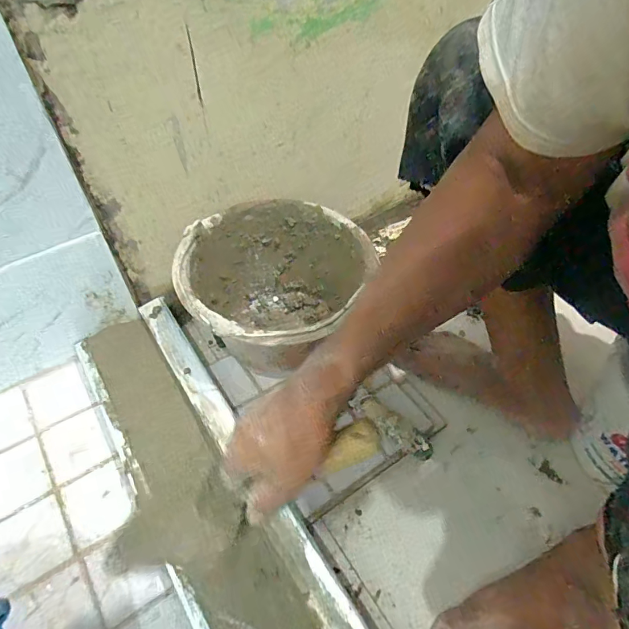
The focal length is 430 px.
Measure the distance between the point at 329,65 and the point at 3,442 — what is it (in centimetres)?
63.1

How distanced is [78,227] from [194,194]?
153 mm

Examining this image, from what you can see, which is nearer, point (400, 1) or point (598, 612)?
point (598, 612)

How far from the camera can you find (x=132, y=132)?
482 mm

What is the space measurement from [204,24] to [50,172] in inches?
8.64

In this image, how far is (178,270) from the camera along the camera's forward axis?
20.37 inches

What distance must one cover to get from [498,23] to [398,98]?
1.397ft

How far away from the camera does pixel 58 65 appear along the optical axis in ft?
1.31

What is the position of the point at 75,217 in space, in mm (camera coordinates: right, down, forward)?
(-269, -109, 486)

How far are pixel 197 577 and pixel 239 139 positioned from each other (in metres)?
0.51

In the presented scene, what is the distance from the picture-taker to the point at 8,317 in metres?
0.51

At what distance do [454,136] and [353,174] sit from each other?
0.31 meters

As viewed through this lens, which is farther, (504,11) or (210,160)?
(210,160)

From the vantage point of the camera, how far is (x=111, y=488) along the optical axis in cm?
51.1

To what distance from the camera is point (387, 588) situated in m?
0.48

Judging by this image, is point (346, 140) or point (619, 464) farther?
point (346, 140)

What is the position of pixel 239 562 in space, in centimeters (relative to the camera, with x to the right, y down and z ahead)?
(-7.6, 24.8, 43.7)

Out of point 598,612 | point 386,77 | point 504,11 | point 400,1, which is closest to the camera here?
point 504,11

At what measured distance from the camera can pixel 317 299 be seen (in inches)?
27.43

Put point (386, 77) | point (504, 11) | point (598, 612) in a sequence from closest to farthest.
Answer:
point (504, 11) < point (598, 612) < point (386, 77)

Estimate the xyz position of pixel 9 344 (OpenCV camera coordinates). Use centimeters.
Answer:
(-37.8, 3.6, 53.8)

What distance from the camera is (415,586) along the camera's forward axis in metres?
0.48

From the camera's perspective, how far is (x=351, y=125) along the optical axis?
2.159ft
